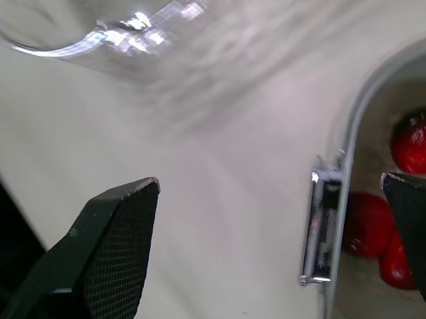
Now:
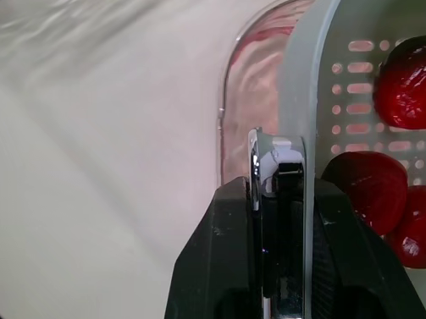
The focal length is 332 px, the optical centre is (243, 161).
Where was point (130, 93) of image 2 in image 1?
[254, 146]
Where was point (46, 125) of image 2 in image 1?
[175, 173]
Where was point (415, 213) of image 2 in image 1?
moved
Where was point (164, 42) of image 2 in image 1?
[291, 98]
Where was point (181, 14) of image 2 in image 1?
[309, 71]
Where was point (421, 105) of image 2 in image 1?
moved
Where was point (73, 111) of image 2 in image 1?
[200, 161]
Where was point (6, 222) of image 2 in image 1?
hidden
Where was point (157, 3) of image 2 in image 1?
[287, 61]
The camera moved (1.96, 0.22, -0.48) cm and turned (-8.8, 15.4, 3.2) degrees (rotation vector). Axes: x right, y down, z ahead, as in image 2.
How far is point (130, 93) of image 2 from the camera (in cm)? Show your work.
Match in image 1: (254, 146)
Lens distortion: small
Without the rotation = (254, 146) rotated by (8.8, -15.4, -3.2) degrees = (160, 95)
Disparity in x = 160 - 130 = 30 px
Pixels from centre = 160 - 243 = -83 px
Depth = (focal length * move right - pixels from centre * move ahead) / disparity = (332 * 1.96 - (-83) * (-0.48)) / 30 = (650.72 - 39.84) / 30 = 610.88 / 30 = 20.4 cm
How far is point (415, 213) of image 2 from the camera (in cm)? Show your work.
Match in image 1: it moved, so can't triangulate
Estimated depth: about 12.7 cm
